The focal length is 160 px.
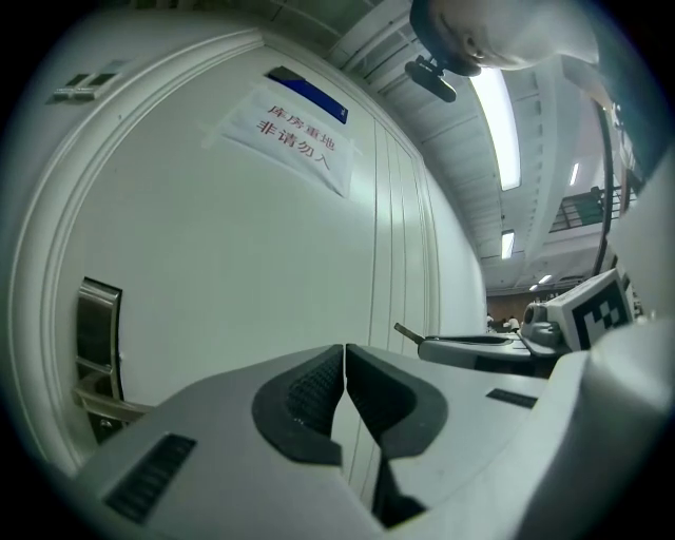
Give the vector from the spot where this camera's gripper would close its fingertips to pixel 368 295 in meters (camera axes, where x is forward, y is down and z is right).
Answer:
(0.258, 0.010, 0.059)

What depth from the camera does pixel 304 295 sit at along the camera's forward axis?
26.8cm

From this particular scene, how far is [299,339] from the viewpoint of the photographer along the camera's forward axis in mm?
249

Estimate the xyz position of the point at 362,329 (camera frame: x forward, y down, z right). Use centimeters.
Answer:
(34.0, 13.6, 4.9)

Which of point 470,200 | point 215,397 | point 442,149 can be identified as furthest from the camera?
point 470,200

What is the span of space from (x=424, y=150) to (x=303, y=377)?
170.2 centimetres

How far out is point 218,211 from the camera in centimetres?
19.5

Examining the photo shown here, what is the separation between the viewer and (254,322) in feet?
0.691

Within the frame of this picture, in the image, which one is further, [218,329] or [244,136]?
[244,136]

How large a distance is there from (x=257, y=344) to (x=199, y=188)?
0.252m

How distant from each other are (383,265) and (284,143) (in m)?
0.375

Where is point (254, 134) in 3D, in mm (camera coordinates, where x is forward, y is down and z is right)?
(233, -264, -167)

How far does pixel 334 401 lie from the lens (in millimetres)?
90

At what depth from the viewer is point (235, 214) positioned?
211 millimetres

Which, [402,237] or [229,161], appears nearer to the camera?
[229,161]

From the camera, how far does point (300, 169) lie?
292mm

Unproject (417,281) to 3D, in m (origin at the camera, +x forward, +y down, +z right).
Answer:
(0.538, 0.044, 0.276)

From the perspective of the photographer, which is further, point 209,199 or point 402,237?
point 402,237

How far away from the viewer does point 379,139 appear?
0.544 metres

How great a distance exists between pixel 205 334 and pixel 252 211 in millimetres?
195

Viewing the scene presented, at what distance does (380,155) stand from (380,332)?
61.0 cm

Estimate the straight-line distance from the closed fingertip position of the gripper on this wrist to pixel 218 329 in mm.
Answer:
188

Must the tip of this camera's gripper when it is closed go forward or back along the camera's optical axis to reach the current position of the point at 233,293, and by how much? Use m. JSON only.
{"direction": "forward", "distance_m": 0.088}

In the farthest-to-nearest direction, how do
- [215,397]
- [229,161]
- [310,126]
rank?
[310,126] → [229,161] → [215,397]

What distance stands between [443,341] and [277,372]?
147mm

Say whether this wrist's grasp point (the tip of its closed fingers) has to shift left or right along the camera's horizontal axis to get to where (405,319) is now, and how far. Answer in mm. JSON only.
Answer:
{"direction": "right", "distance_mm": 194}

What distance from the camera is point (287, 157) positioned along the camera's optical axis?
275mm
